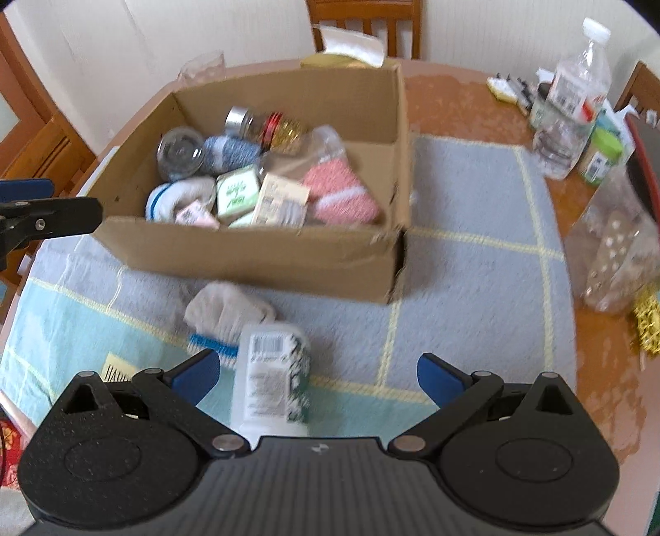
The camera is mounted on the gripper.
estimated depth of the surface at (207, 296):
23.9cm
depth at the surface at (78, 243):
35.2cm
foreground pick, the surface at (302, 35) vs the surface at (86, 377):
the surface at (86, 377)
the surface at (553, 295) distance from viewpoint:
22.5cm
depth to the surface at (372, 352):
23.4cm
